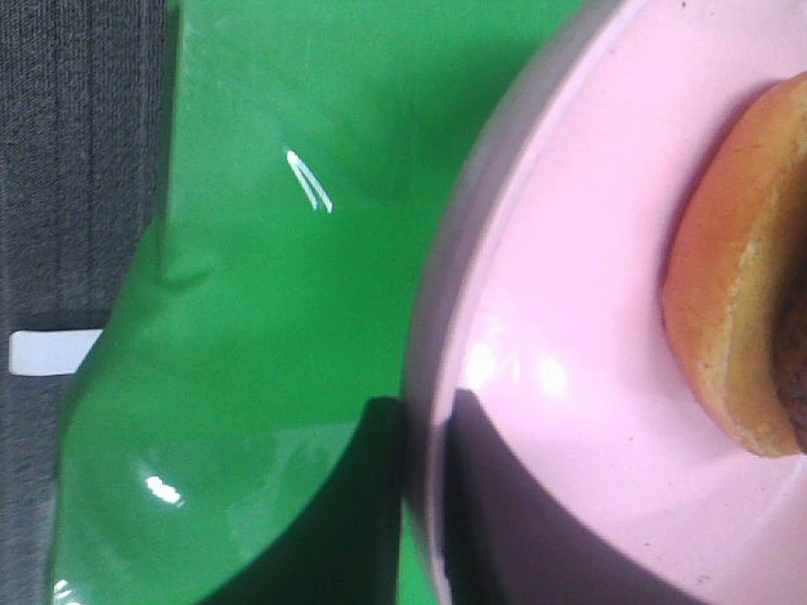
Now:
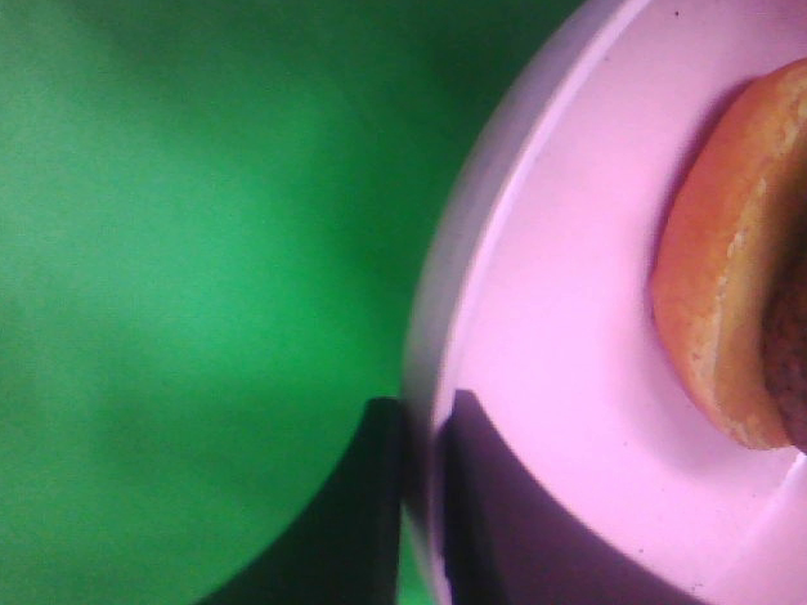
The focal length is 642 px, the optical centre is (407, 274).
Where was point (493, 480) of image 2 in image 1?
on the gripper
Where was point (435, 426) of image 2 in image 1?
moved
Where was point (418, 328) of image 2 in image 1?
moved
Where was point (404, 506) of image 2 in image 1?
on the gripper
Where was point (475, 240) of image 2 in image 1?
moved
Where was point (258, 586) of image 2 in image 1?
on the gripper
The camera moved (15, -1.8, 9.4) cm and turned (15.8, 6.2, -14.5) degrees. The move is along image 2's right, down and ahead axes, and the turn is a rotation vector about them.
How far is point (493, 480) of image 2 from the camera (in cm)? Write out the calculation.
In image 1: it moves with the camera, so can't triangulate
Estimated depth: about 8.5 cm
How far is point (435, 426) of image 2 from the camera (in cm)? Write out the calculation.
In image 1: it moved, so can't triangulate
Estimated depth: about 10.0 cm
